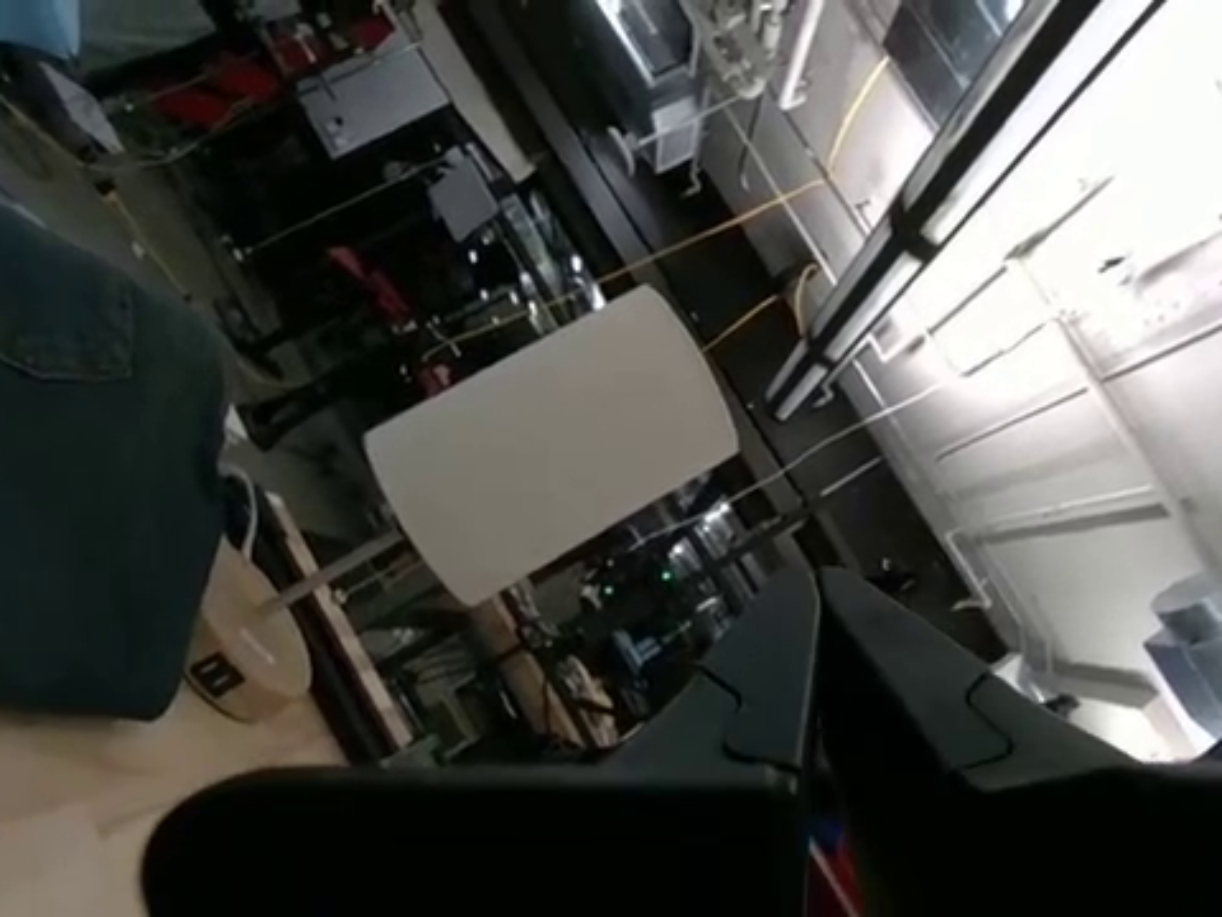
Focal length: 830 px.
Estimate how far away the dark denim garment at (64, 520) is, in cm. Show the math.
True size ≈ 23.3 cm
Opposite edges: (64, 243), (64, 711)
Size in the image = 711 − 243 = 468 px
Distance from the camera = focal length × true size / size in the image = 830 × 23.3 / 468 = 41.3 cm
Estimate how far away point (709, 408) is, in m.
0.645
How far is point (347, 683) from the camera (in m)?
0.802
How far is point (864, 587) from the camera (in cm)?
9.7
